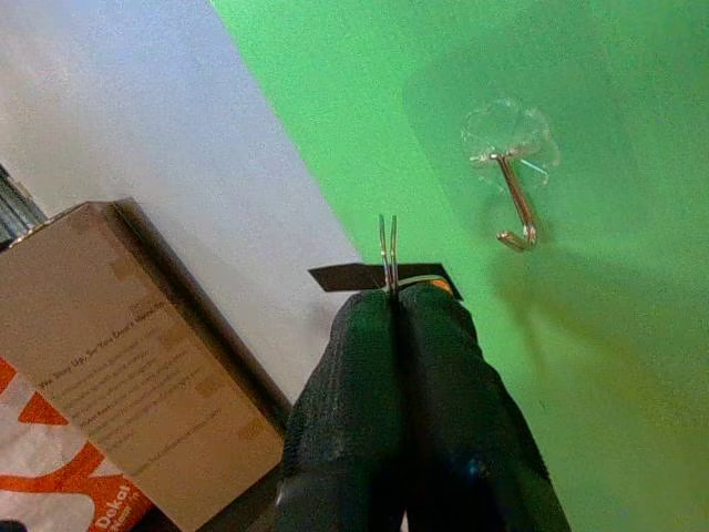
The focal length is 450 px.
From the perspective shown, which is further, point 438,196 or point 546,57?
point 438,196

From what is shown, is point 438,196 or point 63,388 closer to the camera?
point 438,196

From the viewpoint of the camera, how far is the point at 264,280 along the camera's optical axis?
0.350m

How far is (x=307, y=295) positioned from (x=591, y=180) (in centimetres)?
22.0

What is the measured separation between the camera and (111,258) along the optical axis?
0.495 m

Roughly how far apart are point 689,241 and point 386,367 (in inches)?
2.87

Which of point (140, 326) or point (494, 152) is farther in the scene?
point (140, 326)

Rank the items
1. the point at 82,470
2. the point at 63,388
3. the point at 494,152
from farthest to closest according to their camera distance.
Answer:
the point at 82,470, the point at 63,388, the point at 494,152

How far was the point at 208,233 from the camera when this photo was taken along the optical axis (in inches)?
15.07

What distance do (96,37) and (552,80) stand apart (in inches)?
12.13

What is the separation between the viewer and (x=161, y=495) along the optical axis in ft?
1.764

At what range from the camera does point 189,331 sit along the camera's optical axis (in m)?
0.523

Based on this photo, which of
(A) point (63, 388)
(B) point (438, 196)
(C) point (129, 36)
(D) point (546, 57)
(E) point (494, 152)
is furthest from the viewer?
(A) point (63, 388)

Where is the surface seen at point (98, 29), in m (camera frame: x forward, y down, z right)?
(0.280, -0.147, -0.160)

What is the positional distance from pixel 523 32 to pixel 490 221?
0.051 metres

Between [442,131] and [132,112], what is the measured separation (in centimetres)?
29.4

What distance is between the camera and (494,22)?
3.71 inches

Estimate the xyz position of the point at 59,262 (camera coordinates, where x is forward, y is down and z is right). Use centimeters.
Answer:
(48.2, -0.1, -31.7)

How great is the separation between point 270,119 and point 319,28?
2.55 inches

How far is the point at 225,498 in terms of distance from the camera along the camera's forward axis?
55.7 cm

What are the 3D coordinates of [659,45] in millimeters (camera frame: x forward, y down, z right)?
(77, -38, 53)

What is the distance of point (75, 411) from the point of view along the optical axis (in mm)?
502

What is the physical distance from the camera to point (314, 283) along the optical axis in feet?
0.911
